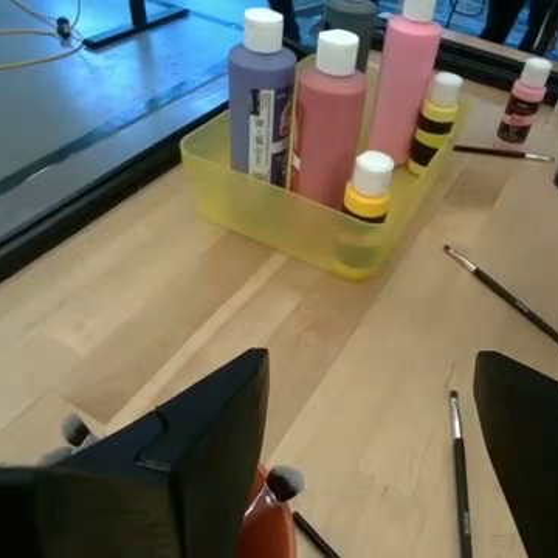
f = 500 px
**The pink bottle at (414,31) — how much sideways and how much up or down to line up (centimeters)? Roughly is fine. Reply in plain English.**
7 centimeters right and 11 centimeters up to line up with the pink bottle at (414,31).

**Would moving the gripper 20 centimeters in its pointing direction leave it still before the purple bottle at (262,62)?**
yes

**Is it a move to the right to line the TCP up with the purple bottle at (262,62)?**
no

**remaining fingertip advance to the pink bottle at (414,31) (centimeters)? Roughly is fine. Reply in plain English.**
About 39 centimeters.

**How far must the jaws travel forward to reach the level of the yellow tray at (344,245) (centimeters)? Roughly is fine. Reply in plain English.**
Around 27 centimeters forward.

**Quick one: in the hand's frame, is the purple bottle at (262,62) up or down from the tool line, and how far (centimeters)? Roughly is fine. Reply in plain English.**
The purple bottle at (262,62) is 8 centimeters up.

